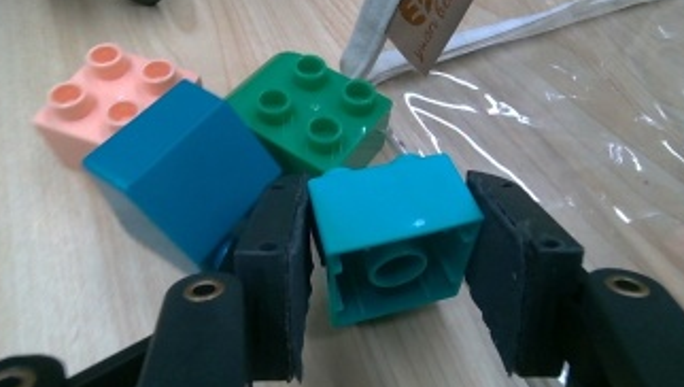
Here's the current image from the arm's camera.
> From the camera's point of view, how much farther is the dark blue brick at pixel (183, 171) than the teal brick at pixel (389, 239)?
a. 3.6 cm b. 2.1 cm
b
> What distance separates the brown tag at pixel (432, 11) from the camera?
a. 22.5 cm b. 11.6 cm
b
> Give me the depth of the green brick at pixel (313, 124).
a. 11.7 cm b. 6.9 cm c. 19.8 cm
a
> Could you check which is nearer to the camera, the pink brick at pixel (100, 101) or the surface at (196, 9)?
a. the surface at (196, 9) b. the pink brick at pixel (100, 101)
b
